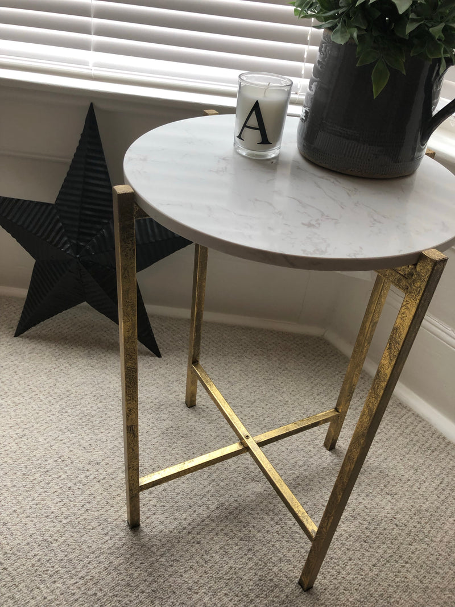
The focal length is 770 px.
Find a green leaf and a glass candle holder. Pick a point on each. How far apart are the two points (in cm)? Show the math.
Green leaf: pixel (380, 77), depth: about 76.3 cm
Glass candle holder: pixel (261, 114), depth: about 83.3 cm
Offset across the image: about 11.6 cm
Depth offset = 83.3 - 76.3 = 7.0 cm
Total distance = sqrt(offset across the image^2 + depth offset^2) = sqrt(11.6^2 + 7.0^2) = 13.5 cm
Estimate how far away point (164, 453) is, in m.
1.142
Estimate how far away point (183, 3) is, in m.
1.141
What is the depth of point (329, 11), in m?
0.805
